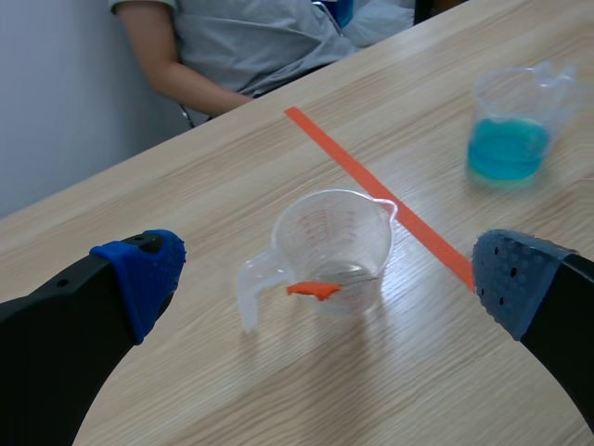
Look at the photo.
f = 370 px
<question>What distance is the point at (500,271) from the camera at?
A) 2 cm
B) 10 cm
C) 5 cm</question>
<answer>B)</answer>
<question>How far does the point at (195,265) lie from the point of view of this shot?
A) 39 cm
B) 70 cm
C) 22 cm
D) 127 cm</question>
<answer>A)</answer>
<question>Which is nearer in depth, the point at (510,354) or the point at (499,158)?
A) the point at (510,354)
B) the point at (499,158)</question>
<answer>A)</answer>
<question>Camera distance of the point at (464,266)?
A) 160 cm
B) 95 cm
C) 57 cm
D) 34 cm</question>
<answer>D)</answer>
<question>Could you check which is nearer to the camera, the point at (81,150) or the point at (23,311)?
A) the point at (23,311)
B) the point at (81,150)</question>
<answer>A)</answer>
